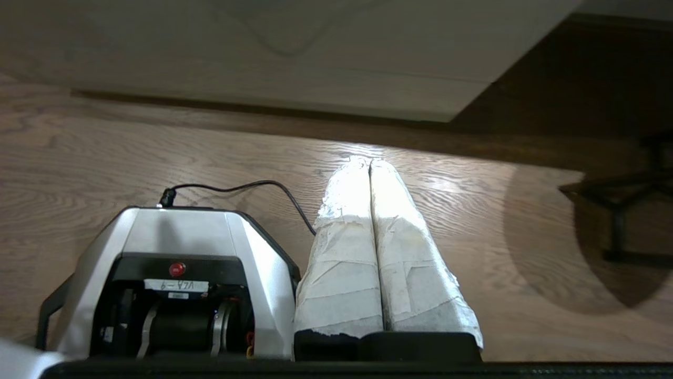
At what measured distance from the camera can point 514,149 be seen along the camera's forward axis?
92.7cm

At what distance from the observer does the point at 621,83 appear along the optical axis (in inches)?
37.36

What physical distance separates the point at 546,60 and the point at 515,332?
75.7cm

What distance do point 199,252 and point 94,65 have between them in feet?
1.61

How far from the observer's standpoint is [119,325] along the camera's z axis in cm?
68.0

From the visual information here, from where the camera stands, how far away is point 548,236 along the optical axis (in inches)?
35.31

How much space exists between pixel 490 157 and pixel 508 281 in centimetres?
33.4

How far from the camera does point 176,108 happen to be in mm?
956

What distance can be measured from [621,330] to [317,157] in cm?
91.3

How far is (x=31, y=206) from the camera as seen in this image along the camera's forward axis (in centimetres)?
93.4

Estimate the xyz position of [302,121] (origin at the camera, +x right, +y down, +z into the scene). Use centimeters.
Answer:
(-9.8, -18.8, 94.6)

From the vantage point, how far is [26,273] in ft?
3.00

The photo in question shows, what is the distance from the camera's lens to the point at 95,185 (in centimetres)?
93.7

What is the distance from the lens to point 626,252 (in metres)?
0.89

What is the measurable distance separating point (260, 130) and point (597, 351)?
1.07m

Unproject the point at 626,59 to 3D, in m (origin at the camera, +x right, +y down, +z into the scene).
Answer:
(0.829, -0.368, 0.957)

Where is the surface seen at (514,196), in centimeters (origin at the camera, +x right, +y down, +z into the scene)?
(47.9, 2.2, 91.0)

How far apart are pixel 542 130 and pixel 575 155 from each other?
0.11 meters
